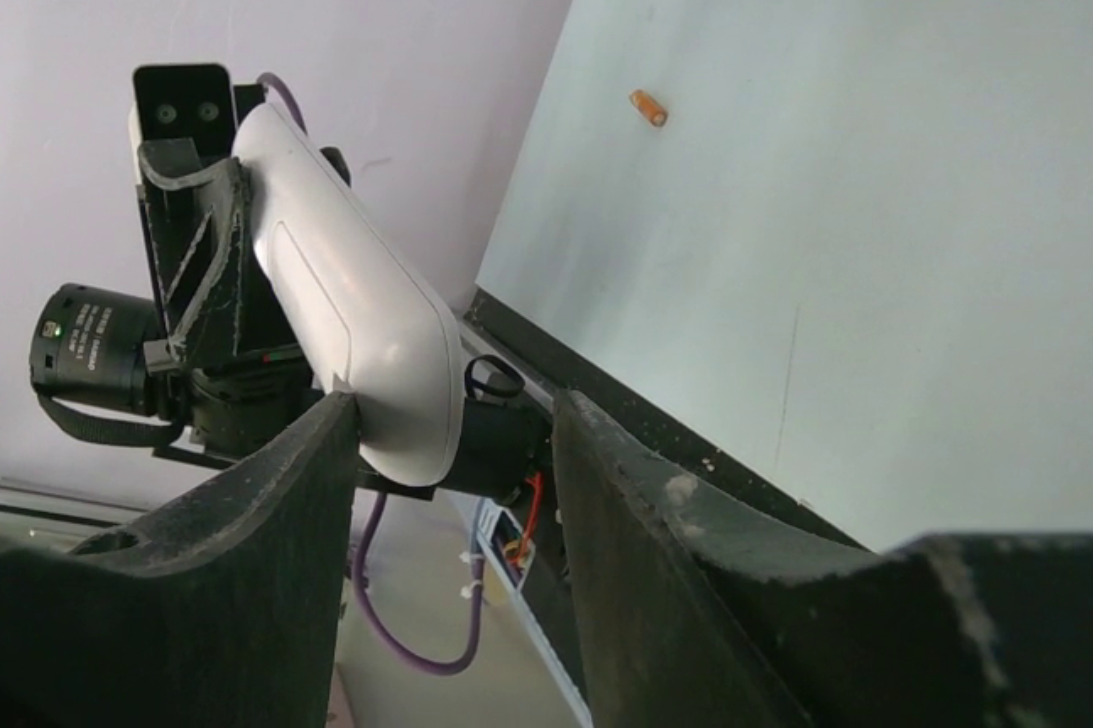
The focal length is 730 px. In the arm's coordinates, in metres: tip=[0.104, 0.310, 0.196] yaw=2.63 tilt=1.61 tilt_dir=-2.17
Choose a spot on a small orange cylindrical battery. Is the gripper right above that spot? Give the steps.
Small orange cylindrical battery: pixel (644, 102)
Spot straight below the gripper: (456, 409)
Offset right in the image: about -0.061 m (as if seen from straight overhead; perspective puts the point's pixel right of the landing spot)
Offset up in the image: about 0.347 m
Image right, in the arm's axes = (cos(yaw), sin(yaw)) = (cos(2.63), sin(2.63)) = (-0.872, 0.490)
Image up, in the arm's axes = (-sin(yaw), cos(yaw)) = (-0.490, -0.872)
Move = offset right * image right + offset up * image up = -0.061 * (-0.872, 0.490) + 0.347 * (-0.490, -0.872) = (-0.117, -0.332) m
Goal = tip + move = (0.104, 0.310) + (-0.117, -0.332) = (-0.013, -0.022) m
Distance to move = sqrt((-0.117)^2 + (-0.332)^2) = 0.352 m
Lined up (within 0.02 m)? 0.352 >= 0.02, so no
